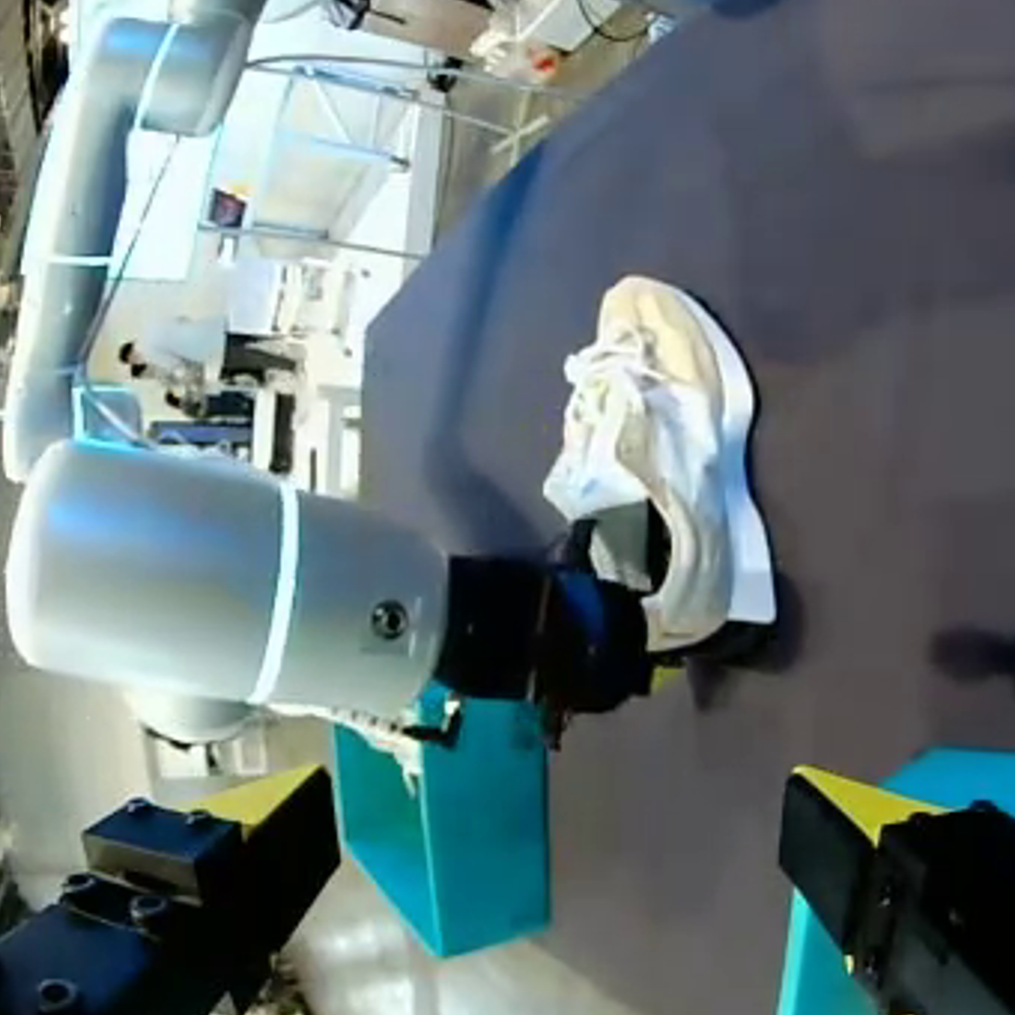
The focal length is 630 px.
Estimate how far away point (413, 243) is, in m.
2.933
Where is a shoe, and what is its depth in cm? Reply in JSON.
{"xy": [658, 428], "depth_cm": 39.4}
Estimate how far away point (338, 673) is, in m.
0.243
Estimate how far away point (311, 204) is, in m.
3.837
